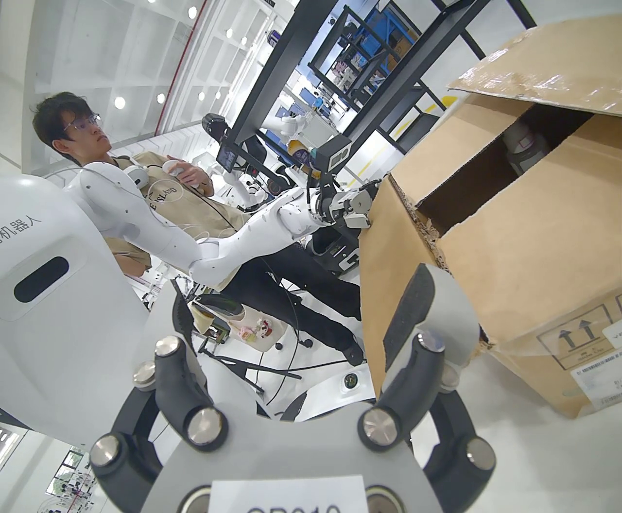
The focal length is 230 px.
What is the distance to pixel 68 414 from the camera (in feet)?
0.876

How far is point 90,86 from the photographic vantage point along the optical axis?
3425 mm

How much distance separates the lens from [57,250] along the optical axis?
262mm

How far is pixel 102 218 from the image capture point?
0.449 m

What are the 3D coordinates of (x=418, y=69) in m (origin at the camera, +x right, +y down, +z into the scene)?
(0.312, -0.506, 0.609)

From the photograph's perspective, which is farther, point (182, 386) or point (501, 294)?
point (501, 294)

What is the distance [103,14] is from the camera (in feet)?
9.485

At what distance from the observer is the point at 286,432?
2.19 inches

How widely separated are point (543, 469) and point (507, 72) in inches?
14.56

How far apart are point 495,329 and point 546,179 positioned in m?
0.111

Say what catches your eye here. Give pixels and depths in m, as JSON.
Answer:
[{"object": "grey labelled container", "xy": [527, 142], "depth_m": 0.228}]

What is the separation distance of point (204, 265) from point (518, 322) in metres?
0.635

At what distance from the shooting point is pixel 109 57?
11.153ft

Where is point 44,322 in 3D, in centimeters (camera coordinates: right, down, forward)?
(-28.8, 7.6, 24.2)

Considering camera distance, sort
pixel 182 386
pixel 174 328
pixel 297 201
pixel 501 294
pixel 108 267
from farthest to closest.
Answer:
pixel 297 201
pixel 108 267
pixel 501 294
pixel 174 328
pixel 182 386

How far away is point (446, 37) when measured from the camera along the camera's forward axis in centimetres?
56.8

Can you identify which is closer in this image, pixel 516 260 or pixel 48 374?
pixel 516 260

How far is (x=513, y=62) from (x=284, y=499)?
1.220ft
